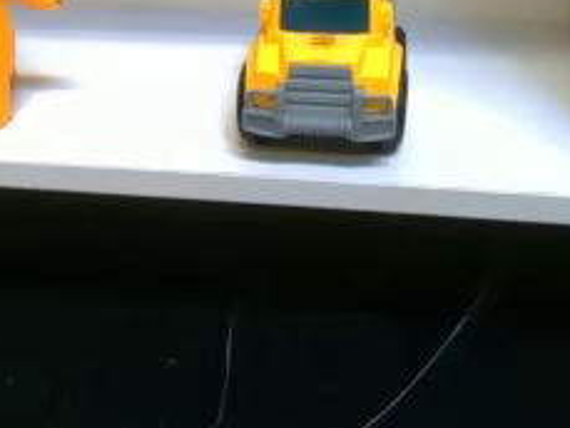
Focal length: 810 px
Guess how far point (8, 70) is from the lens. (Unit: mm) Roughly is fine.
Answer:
The camera is 335 millimeters from point (8, 70).
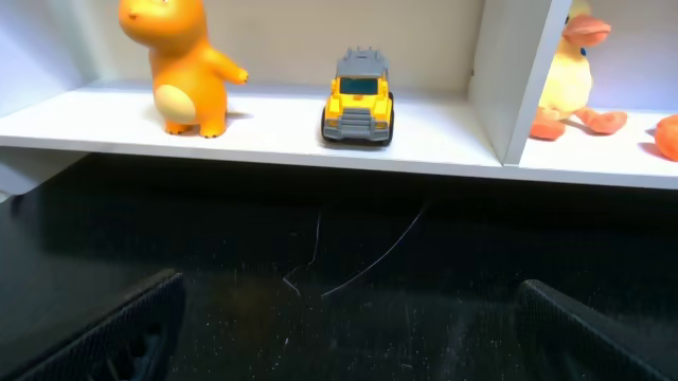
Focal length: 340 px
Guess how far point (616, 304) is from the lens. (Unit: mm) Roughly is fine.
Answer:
The camera is 272 millimeters from point (616, 304).
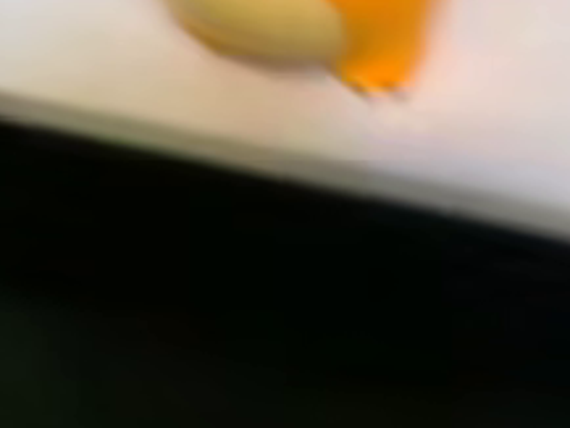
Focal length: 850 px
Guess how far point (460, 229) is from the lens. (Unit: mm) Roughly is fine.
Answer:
The camera is 285 millimeters from point (460, 229).
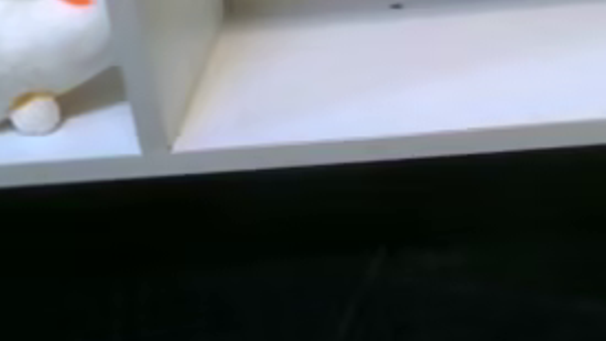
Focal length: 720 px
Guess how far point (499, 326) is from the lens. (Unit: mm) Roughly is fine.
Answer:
The camera is 326 millimeters from point (499, 326).
